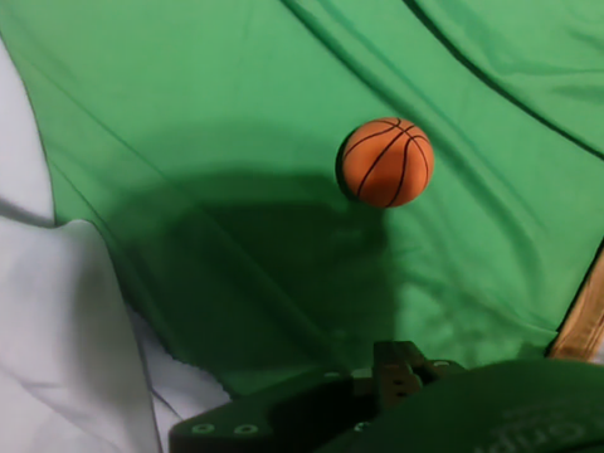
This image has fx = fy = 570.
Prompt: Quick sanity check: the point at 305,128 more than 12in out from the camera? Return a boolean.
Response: true

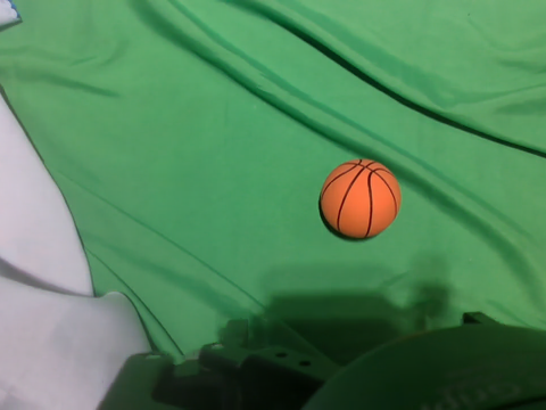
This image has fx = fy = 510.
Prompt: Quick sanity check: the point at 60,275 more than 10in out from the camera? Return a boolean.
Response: true

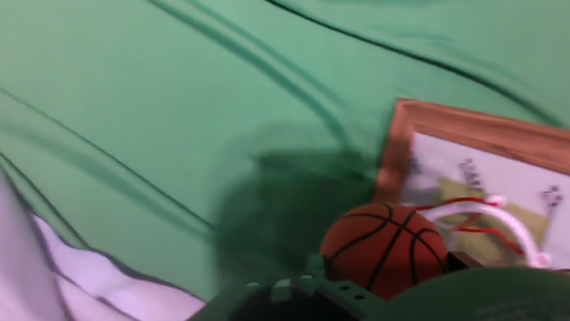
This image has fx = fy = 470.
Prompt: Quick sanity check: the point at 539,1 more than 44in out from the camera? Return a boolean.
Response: false

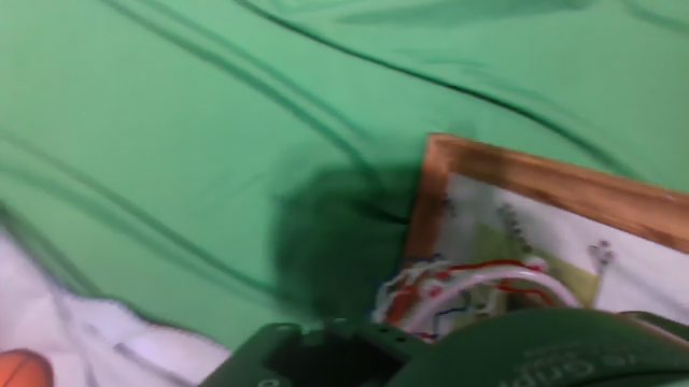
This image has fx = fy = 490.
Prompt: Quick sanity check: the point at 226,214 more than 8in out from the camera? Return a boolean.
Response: true

